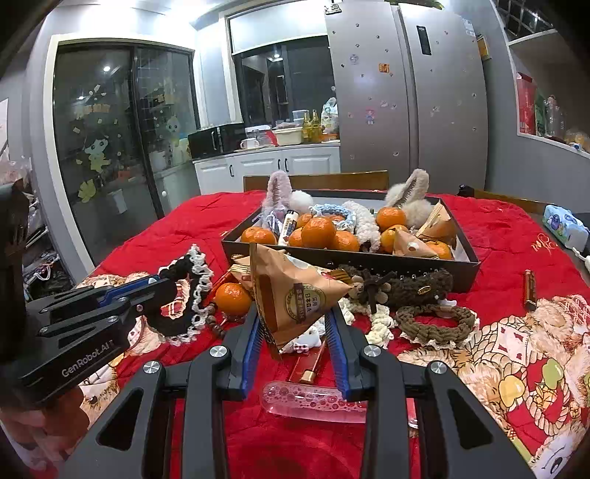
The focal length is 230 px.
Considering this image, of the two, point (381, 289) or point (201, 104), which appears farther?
point (201, 104)

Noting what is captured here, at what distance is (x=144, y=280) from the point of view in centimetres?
15.0

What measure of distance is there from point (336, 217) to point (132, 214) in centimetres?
173.9

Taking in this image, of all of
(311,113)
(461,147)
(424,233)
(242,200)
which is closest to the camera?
(424,233)

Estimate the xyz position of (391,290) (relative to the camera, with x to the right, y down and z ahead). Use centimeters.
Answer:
(8.9, 3.7, 19.4)

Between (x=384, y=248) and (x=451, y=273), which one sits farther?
(x=384, y=248)

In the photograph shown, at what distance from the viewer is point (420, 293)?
0.18 m

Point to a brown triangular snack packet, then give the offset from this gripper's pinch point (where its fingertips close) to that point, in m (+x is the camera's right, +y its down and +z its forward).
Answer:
[295,295], offset (-0.001, -0.017, -0.031)

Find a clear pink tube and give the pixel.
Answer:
(313, 399)

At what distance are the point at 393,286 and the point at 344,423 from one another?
0.420 ft

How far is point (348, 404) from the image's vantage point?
0.376 ft

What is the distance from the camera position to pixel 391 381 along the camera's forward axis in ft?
0.20

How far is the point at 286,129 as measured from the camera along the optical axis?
1601 millimetres

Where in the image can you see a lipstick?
[529,289]

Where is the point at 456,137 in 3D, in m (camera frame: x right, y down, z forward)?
(0.872, -0.607, 0.883)

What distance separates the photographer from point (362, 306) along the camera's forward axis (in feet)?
0.66

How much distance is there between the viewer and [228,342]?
0.09 metres

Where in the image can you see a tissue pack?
(566, 226)

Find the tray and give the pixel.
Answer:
(406, 264)

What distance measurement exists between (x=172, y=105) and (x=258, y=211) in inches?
80.77

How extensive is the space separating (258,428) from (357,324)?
122 mm

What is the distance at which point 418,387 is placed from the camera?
0.201 ft
